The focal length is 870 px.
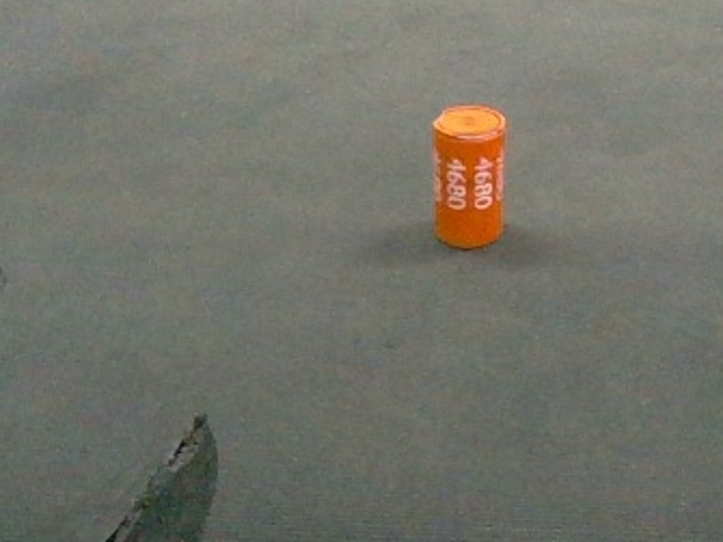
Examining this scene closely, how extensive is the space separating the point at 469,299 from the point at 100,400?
0.206 meters

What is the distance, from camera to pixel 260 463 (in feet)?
1.325

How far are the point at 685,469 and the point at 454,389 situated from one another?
119mm

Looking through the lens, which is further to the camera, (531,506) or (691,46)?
(691,46)

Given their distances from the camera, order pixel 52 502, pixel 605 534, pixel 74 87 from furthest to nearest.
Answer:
pixel 74 87
pixel 52 502
pixel 605 534

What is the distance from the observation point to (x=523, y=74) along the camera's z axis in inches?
33.25

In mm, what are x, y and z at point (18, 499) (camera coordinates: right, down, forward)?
(-150, 100, 399)

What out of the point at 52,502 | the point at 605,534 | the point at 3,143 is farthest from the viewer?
the point at 3,143

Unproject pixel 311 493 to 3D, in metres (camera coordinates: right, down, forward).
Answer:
(-0.022, 0.098, 0.388)

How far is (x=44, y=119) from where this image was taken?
0.778 metres

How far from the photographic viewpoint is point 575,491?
0.376m

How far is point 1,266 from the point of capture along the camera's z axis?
565mm

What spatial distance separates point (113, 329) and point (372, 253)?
0.161m

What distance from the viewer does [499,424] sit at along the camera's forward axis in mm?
414

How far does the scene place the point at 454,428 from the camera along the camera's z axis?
1.356 ft

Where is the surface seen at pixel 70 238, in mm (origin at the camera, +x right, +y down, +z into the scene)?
(-191, -22, 592)

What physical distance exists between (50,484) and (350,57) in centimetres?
60.6

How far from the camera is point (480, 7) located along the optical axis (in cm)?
105.6

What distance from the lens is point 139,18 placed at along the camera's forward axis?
41.33 inches

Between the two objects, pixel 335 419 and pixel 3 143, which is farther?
pixel 3 143

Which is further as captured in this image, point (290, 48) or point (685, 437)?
point (290, 48)

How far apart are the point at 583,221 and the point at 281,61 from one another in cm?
43.0

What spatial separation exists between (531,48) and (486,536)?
2.173 feet
